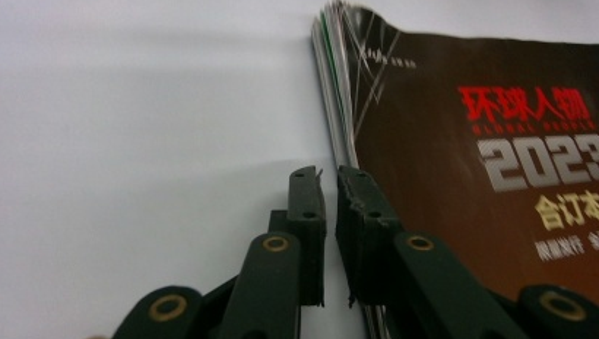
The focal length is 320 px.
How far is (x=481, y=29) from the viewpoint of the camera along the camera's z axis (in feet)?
0.583

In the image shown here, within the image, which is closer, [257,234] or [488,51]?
[257,234]

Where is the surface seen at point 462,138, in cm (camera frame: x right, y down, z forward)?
(6.6, -1.3, 12.7)

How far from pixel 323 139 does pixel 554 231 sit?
0.323ft

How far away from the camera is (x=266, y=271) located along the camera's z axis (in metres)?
0.061

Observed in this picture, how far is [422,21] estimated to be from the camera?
0.547 feet

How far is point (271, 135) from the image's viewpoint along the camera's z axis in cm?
12.1

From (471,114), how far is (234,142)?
0.332 feet

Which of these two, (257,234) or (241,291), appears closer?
(241,291)

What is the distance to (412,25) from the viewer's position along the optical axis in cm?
16.4

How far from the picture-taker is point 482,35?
17.6 cm

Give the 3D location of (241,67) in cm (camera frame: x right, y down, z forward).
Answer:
(-2.3, -4.1, 12.8)

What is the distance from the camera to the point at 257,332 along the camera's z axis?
0.048 m

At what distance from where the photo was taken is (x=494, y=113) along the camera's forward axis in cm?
14.2

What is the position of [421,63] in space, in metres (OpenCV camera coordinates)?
(0.054, -0.047, 0.139)

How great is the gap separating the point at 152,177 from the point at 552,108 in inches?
7.42

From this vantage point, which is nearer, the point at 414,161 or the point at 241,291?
the point at 241,291

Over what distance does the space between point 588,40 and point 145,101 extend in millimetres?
265

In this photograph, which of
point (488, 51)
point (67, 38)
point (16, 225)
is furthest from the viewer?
point (488, 51)

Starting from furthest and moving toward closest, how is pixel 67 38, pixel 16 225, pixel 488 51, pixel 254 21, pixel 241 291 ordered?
pixel 488 51, pixel 254 21, pixel 67 38, pixel 16 225, pixel 241 291

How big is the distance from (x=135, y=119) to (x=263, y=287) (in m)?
0.082

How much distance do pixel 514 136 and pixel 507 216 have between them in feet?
0.144

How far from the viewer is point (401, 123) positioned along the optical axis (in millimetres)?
117
